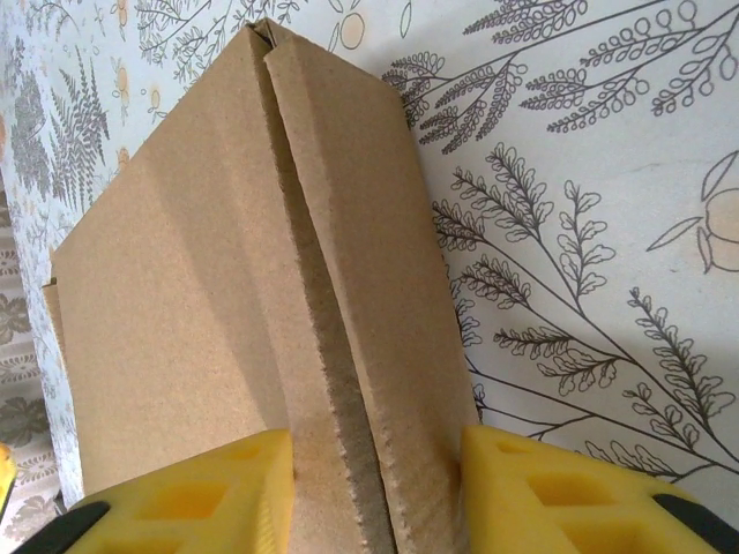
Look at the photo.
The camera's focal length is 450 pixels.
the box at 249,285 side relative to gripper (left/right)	Left.
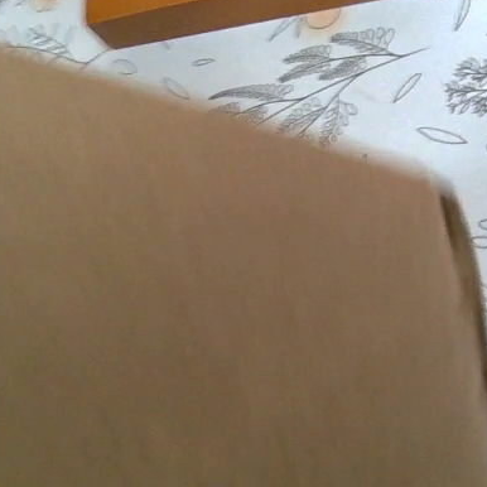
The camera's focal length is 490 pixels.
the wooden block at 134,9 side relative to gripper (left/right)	Left.
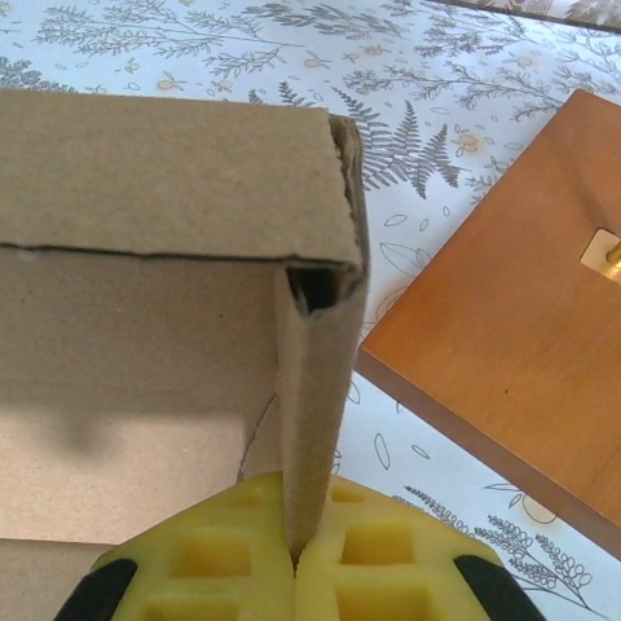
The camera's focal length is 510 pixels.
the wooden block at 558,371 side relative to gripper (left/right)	Right.
